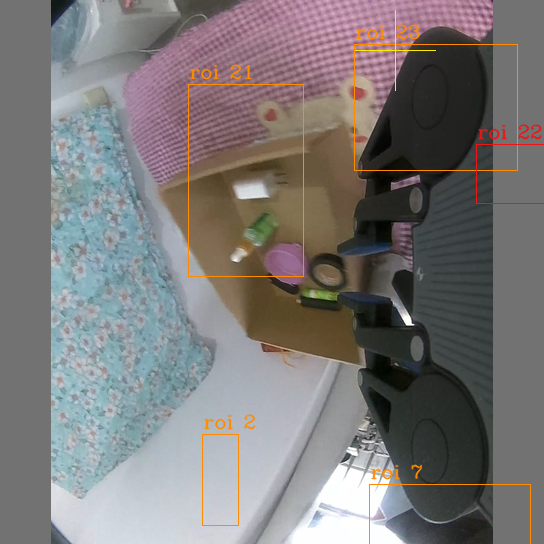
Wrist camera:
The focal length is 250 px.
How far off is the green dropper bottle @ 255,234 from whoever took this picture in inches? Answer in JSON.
{"value_in": 13.0}
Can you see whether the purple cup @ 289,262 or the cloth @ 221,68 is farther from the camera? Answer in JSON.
{"value": "purple cup"}
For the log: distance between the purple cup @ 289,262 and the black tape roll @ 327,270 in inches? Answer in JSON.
{"value_in": 2.3}
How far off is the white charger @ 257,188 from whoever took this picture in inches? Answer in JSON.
{"value_in": 11.4}
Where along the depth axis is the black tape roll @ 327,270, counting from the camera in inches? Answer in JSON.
{"value_in": 14.9}
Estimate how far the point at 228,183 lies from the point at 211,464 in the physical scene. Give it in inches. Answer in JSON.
{"value_in": 38.3}
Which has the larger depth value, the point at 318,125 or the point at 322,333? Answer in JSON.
{"value": "point at 322,333"}
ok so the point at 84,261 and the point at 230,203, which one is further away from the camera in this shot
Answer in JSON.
{"value": "point at 84,261"}
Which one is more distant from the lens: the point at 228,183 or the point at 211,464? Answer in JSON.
{"value": "point at 211,464"}
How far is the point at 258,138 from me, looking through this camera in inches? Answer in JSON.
{"value_in": 11.2}
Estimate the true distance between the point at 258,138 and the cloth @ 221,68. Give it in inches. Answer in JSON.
{"value_in": 4.3}
